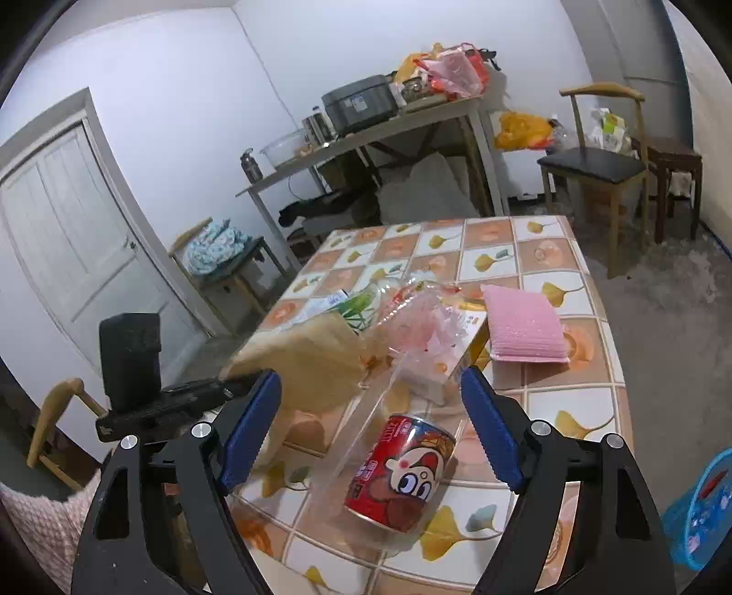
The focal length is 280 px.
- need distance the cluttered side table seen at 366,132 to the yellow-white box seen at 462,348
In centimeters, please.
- My estimate is 83.7 cm.
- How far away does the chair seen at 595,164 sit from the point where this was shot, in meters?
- About 0.676 m.
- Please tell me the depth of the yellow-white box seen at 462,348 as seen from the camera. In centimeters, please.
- Depth: 26.5 cm.
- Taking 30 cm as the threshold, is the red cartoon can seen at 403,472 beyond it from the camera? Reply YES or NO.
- NO.
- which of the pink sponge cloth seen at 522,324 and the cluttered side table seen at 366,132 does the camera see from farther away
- The cluttered side table lies farther out.
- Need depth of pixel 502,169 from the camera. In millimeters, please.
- It's roughly 1348 mm from the lens.
